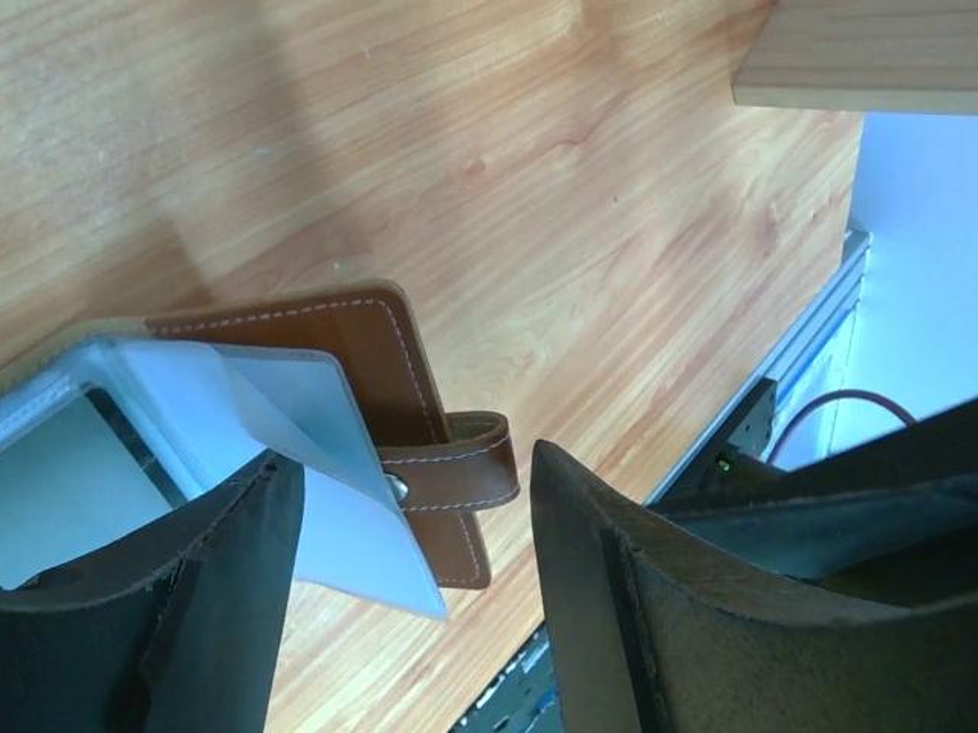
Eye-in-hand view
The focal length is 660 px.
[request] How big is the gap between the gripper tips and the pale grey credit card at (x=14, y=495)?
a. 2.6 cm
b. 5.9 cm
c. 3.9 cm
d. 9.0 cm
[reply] d
